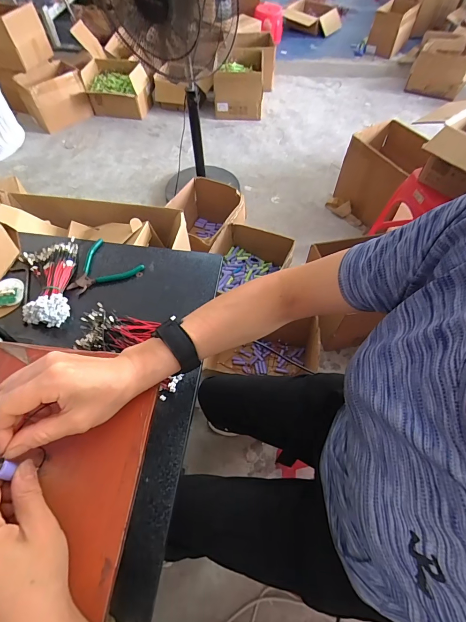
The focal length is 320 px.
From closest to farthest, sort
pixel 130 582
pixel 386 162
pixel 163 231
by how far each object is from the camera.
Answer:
pixel 130 582 < pixel 163 231 < pixel 386 162

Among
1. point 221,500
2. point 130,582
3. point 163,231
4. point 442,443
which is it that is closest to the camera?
point 442,443

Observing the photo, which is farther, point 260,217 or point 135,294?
point 260,217

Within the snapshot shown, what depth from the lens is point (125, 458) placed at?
299mm

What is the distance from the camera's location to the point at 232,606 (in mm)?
940

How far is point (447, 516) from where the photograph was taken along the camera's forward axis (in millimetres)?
191

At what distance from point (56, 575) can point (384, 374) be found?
28.1 centimetres

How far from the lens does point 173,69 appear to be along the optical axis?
1.242 meters

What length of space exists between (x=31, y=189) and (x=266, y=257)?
67.96 inches

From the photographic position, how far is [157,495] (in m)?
0.389

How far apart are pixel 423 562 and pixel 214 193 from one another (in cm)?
168.2

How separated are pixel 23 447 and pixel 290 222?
6.021 feet

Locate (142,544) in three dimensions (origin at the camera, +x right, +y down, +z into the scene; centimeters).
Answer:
(-10.3, 26.6, 36.3)

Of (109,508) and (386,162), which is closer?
(109,508)

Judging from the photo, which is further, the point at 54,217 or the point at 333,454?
the point at 54,217

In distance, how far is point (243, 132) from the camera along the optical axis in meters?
2.484

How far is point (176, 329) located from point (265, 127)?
2.631m

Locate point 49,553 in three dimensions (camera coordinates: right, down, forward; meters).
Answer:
(-0.131, 0.173, 0.227)

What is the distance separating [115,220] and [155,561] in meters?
1.126

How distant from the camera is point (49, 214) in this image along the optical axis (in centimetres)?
120.1

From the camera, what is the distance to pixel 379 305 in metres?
0.308

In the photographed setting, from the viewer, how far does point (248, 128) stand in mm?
2509

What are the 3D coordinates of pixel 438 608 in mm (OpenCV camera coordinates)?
(127, 183, 196)
